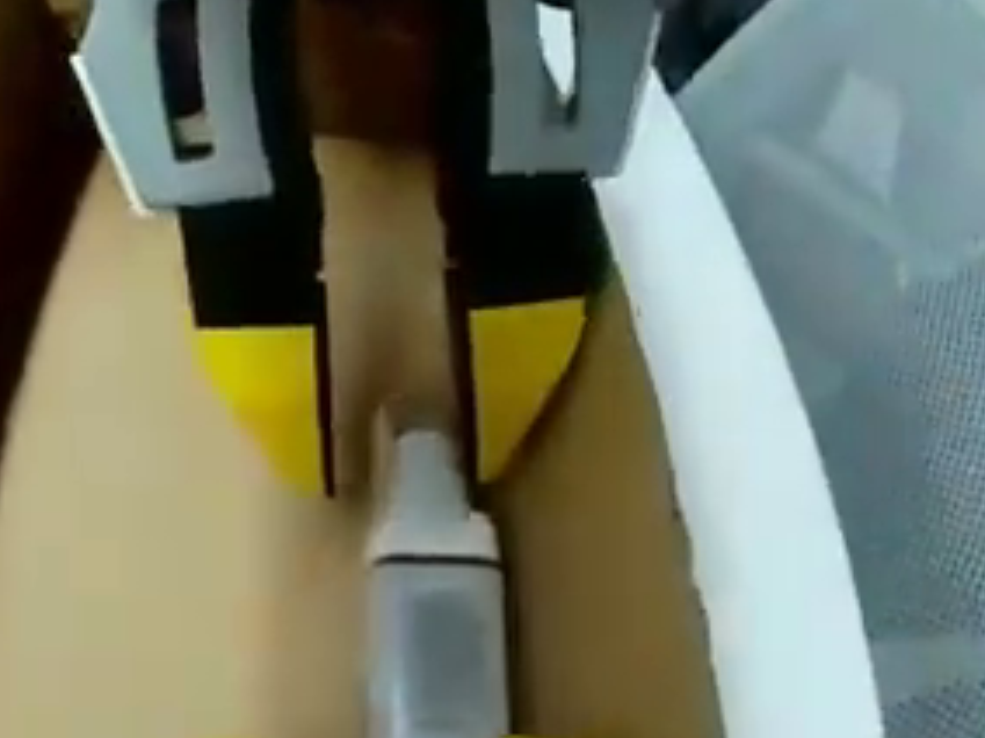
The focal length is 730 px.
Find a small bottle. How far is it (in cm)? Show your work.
Pixel: (433, 551)
Endpoints: (370, 686), (506, 689)
Apparent size = √((506 - 370)² + (689 - 686)²) = 136 px
Real size ≈ 2.5 cm
Distance = focal length · real size / apparent size = 730 · 2.5 / 136 = 13.4 cm
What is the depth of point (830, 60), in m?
0.256
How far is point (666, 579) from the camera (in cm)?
9.3
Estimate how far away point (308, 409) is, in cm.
13.0
